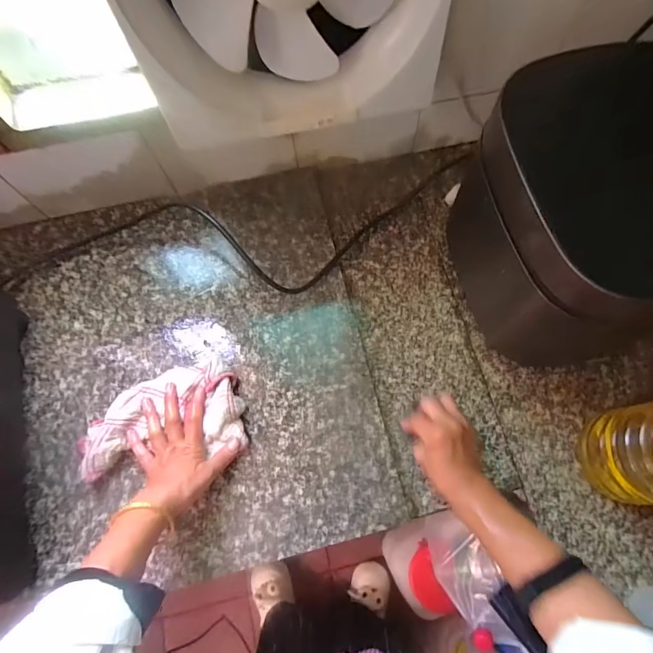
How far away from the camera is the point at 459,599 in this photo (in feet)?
2.176

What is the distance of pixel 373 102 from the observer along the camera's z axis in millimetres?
507

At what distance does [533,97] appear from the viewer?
507 mm

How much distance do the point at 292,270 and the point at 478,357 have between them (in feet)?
0.997

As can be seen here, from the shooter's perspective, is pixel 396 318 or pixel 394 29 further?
pixel 396 318

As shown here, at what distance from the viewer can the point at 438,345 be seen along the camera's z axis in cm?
55.6

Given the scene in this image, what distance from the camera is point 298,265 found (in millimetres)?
599

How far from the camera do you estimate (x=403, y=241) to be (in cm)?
61.9

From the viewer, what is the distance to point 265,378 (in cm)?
54.0

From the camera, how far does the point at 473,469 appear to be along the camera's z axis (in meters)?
0.427

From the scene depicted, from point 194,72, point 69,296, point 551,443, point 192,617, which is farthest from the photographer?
point 192,617

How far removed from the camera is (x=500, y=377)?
0.533 meters

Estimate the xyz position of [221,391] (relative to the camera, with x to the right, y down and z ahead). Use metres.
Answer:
(-0.135, 0.087, 0.514)

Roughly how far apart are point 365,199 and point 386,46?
0.690 feet

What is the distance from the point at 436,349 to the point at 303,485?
0.865 feet

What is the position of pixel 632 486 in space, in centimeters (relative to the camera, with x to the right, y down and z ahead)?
(34.9, 18.2, 40.2)

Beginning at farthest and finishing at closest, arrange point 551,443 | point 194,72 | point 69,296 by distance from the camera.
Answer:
point 69,296 → point 551,443 → point 194,72

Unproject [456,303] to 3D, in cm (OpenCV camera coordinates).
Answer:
(19.9, -3.3, 57.6)

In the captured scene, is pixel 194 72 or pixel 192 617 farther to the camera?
pixel 192 617

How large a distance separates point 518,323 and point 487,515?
267 millimetres

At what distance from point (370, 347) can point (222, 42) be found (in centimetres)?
39.0

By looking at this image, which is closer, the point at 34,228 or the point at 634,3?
the point at 634,3

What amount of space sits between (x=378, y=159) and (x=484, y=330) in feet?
1.128
